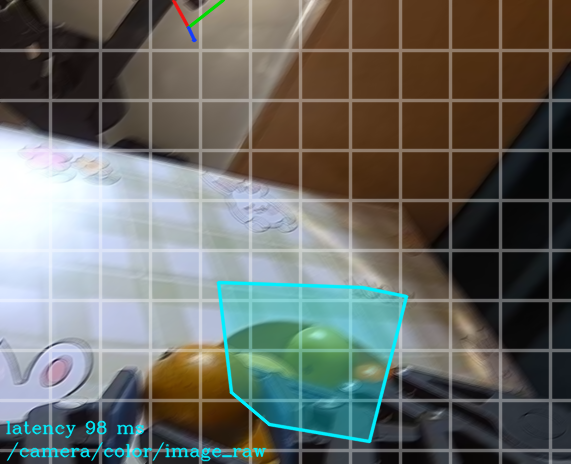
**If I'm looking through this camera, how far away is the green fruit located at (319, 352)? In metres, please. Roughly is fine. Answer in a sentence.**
The green fruit located at (319, 352) is at a depth of 0.28 metres.

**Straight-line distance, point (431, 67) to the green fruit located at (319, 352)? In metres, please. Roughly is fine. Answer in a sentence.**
The green fruit located at (319, 352) lies at a distance from point (431, 67) of about 0.45 metres.

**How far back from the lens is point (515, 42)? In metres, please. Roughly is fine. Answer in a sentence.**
The depth at point (515, 42) is 0.56 metres.

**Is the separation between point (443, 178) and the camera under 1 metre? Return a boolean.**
true

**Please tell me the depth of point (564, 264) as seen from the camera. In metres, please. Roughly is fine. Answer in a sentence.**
Point (564, 264) appears at a camera distance of 0.57 metres.

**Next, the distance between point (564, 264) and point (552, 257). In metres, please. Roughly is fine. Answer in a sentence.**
The actual distance between point (564, 264) and point (552, 257) is close to 0.02 metres.

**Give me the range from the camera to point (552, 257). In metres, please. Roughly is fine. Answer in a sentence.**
The camera sees point (552, 257) at a depth of 0.58 metres.

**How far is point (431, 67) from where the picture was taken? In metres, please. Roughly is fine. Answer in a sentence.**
The z-distance from the camera to point (431, 67) is 0.59 metres.

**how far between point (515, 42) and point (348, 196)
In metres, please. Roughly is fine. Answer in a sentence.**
Taking depth into account, point (515, 42) and point (348, 196) are 0.32 metres apart.

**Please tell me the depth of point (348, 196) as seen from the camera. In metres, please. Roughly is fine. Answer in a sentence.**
The distance from the camera to point (348, 196) is 0.69 metres.

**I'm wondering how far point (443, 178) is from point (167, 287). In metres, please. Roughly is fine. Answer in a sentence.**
The distance from point (167, 287) to point (443, 178) is 0.48 metres.

